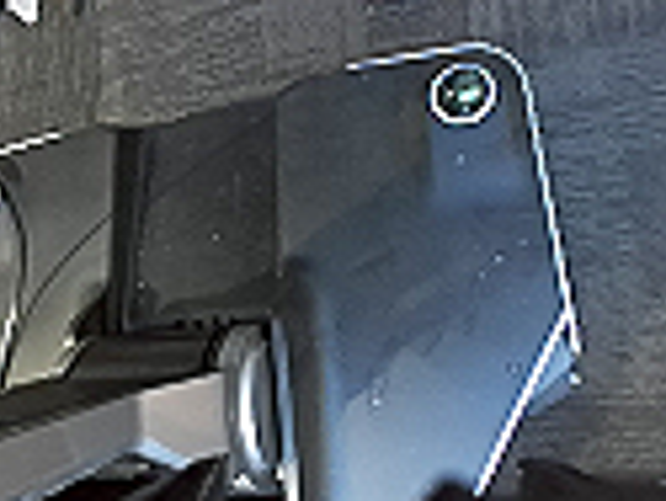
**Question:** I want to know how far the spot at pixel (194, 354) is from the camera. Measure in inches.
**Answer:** Around 14.3 inches.

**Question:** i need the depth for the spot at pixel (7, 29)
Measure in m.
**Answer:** Somewhere near 0.861 metres.

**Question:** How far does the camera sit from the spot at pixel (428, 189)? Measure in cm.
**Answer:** It's roughly 43.0 centimetres from the lens.

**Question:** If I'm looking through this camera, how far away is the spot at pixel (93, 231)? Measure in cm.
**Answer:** 51.1 centimetres from the camera.

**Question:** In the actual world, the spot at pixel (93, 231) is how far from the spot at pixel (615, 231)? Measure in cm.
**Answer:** 66.8 centimetres or so.

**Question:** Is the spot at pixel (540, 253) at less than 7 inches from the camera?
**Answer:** no

